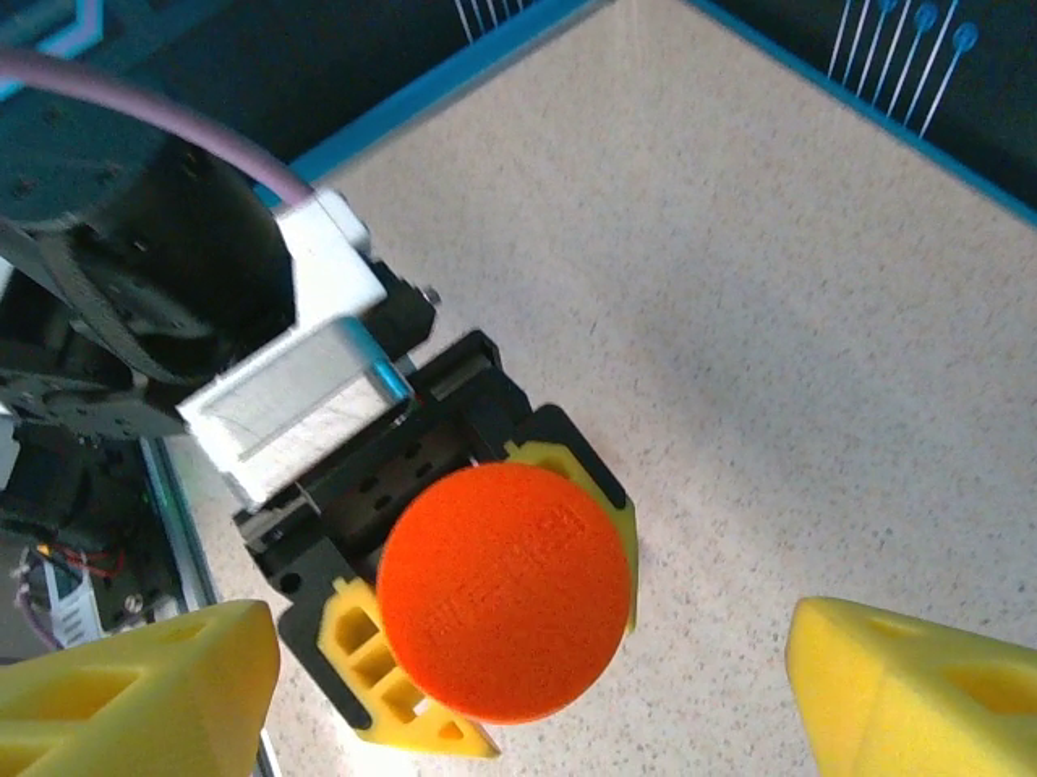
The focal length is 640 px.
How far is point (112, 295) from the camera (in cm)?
18.8
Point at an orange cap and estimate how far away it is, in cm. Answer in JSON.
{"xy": [503, 573], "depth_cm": 12.2}
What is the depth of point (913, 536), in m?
0.420
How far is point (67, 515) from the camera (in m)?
0.474
